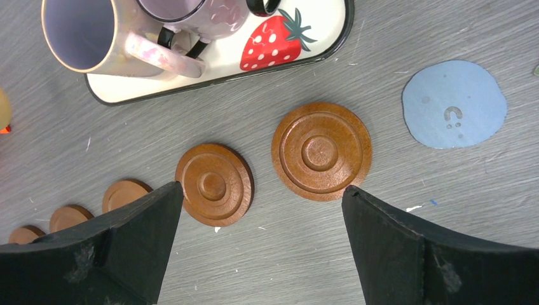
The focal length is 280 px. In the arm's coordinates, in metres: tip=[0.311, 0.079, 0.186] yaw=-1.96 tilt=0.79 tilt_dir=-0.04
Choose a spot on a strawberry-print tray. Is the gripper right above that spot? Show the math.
Strawberry-print tray: pixel (306, 31)
Going straight down, the gripper lands at: (312, 152)
Offset right in the picture ≈ -0.010 m
Offset up in the picture ≈ 0.129 m
Picture right, in the arm's axes = (cos(yaw), sin(yaw)) = (cos(-1.96), sin(-1.96)) = (-0.379, -0.925)
Picture up, in the arm's axes = (-sin(yaw), cos(yaw)) = (0.925, -0.379)
Move = offset right * picture right + offset up * picture up = -0.010 * (-0.379, -0.925) + 0.129 * (0.925, -0.379) = (0.123, -0.040) m
Target = tip + move = (0.311, 0.079) + (0.123, -0.040) = (0.434, 0.039) m
Distance to move = sqrt(0.123^2 + (-0.040)^2) = 0.129 m
Lined up (within 0.02 m)? 0.129 >= 0.02, so no
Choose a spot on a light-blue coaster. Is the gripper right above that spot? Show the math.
Light-blue coaster: pixel (454, 98)
Going straight down, the gripper lands at: (312, 152)
Offset right in the picture ≈ 0.133 m
Offset up in the picture ≈ 0.057 m
Picture right, in the arm's axes = (cos(yaw), sin(yaw)) = (cos(-1.96), sin(-1.96)) = (-0.379, -0.925)
Picture up, in the arm's axes = (-sin(yaw), cos(yaw)) = (0.925, -0.379)
Move = offset right * picture right + offset up * picture up = 0.133 * (-0.379, -0.925) + 0.057 * (0.925, -0.379) = (0.002, -0.145) m
Target = tip + move = (0.311, 0.079) + (0.002, -0.145) = (0.313, -0.066) m
Distance to move = sqrt(0.002^2 + (-0.145)^2) = 0.145 m
Lined up (within 0.02 m)? 0.145 >= 0.02, so no
